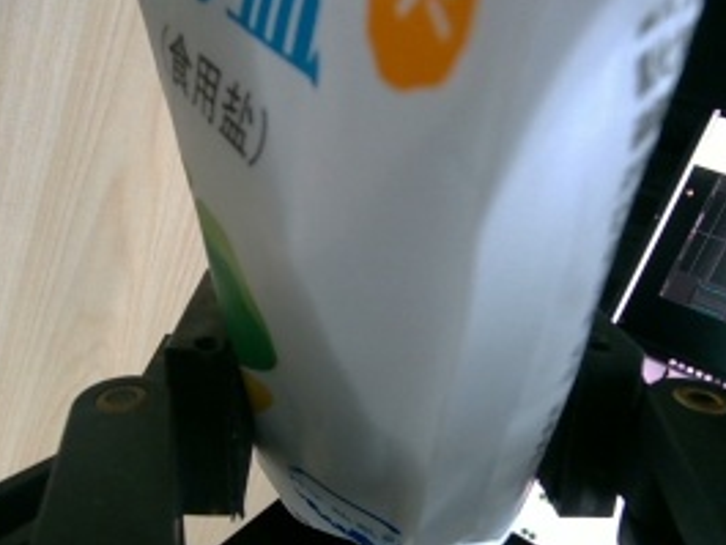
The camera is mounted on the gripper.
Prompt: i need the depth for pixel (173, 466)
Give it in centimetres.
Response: 6.0

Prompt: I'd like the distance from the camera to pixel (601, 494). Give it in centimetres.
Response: 8.3

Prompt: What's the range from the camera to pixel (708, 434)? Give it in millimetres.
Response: 67

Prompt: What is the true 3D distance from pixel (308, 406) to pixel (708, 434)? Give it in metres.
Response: 0.045

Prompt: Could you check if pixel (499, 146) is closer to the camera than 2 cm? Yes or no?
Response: No

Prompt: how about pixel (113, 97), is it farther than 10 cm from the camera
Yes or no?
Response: Yes

